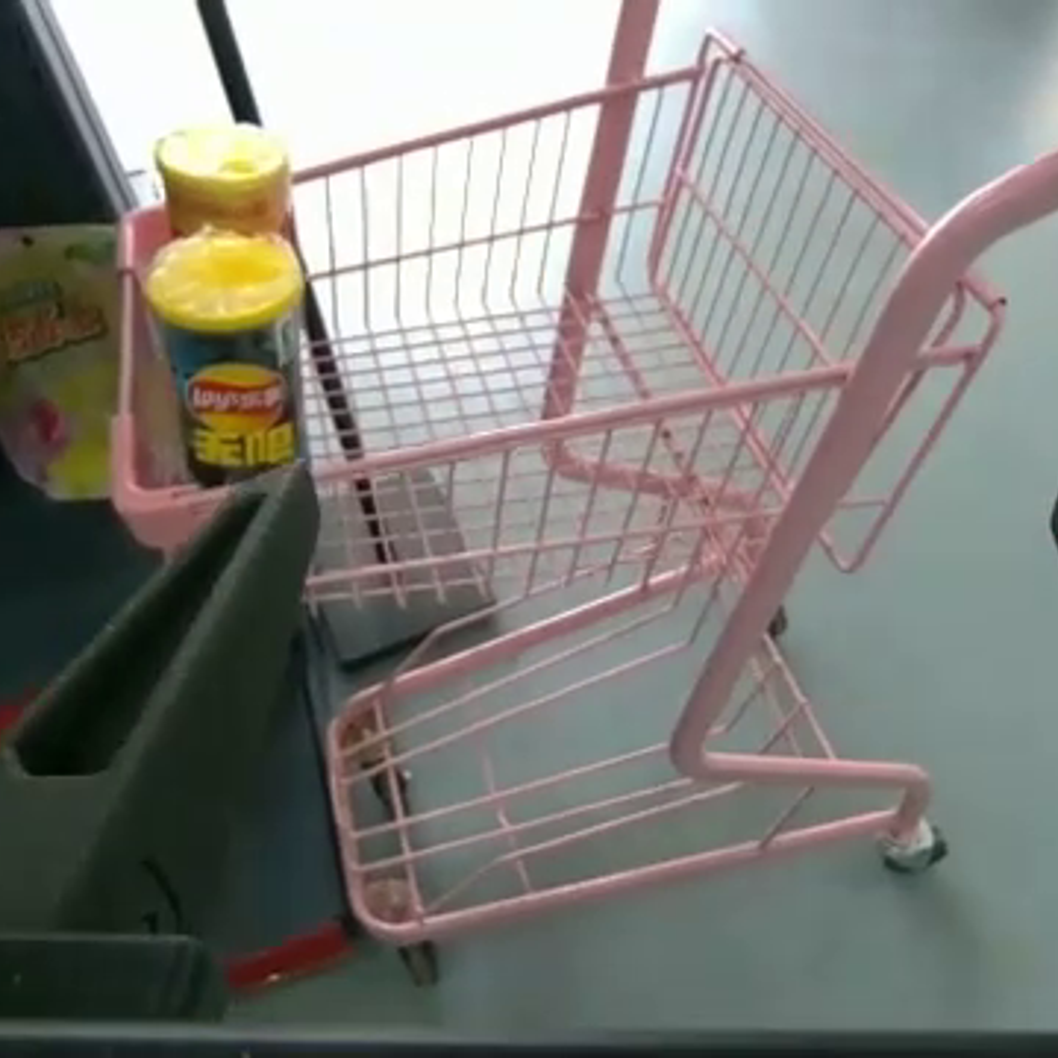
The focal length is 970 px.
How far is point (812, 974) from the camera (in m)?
1.06
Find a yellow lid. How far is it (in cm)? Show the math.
Position in the image: (221, 277)
Edge pixels: (148, 280), (301, 280)
Apparent span = 301 − 148 = 153 px
Real span ≈ 6.5 cm
Depth = focal length × real span ÷ apparent span = 970 × 6.5 ÷ 153 = 41.2 cm
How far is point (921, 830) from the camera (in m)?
1.06
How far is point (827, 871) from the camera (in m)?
1.14
